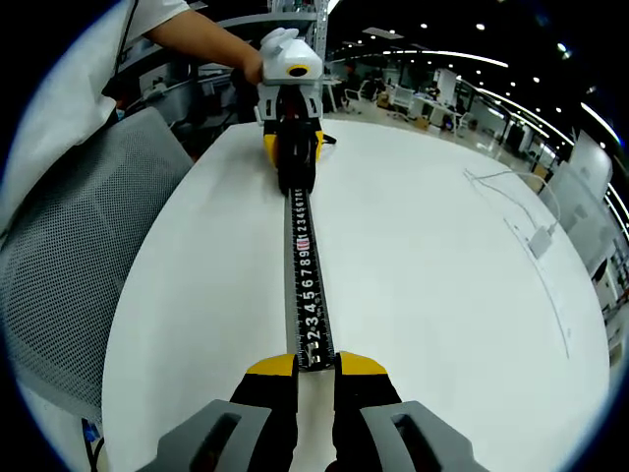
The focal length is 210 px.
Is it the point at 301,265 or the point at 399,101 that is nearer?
the point at 301,265

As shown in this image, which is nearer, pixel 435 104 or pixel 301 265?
pixel 301 265

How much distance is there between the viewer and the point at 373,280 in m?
0.171

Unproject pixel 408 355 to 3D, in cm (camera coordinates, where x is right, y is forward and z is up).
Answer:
(6.8, 13.0, -7.9)

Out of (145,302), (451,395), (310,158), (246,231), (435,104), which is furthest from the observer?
(435,104)

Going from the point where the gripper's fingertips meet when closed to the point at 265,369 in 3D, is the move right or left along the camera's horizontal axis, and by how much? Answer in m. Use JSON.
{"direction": "left", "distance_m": 0.027}

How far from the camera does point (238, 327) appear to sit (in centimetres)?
13.9

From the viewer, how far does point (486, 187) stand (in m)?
0.311

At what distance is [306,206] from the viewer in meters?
0.219

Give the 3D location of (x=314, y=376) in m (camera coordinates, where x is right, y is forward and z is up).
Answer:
(-0.001, 0.120, -0.084)

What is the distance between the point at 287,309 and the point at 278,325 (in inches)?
0.59

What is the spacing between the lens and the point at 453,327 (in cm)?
14.2

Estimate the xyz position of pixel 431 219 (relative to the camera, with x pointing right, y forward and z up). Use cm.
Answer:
(14.1, 22.6, 3.6)

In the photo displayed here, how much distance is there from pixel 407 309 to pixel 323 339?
0.077 m

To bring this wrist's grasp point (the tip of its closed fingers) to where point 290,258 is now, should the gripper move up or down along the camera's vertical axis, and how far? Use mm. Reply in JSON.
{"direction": "up", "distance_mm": 54}

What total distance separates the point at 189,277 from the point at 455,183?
0.411 m

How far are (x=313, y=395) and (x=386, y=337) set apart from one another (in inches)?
2.68

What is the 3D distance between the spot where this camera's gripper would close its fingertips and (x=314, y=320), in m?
0.017

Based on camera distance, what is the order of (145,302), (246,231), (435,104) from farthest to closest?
1. (435,104)
2. (246,231)
3. (145,302)

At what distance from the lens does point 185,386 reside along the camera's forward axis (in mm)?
104

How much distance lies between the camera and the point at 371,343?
0.137 metres

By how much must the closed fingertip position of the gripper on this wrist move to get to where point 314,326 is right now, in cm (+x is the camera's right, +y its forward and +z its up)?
(-0.5, 0.4, 1.1)

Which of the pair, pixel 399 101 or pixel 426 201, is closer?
pixel 426 201

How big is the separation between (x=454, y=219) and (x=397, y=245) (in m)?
0.113

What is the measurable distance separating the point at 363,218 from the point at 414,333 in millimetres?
130

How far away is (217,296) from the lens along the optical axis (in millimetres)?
153

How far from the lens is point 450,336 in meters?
0.137
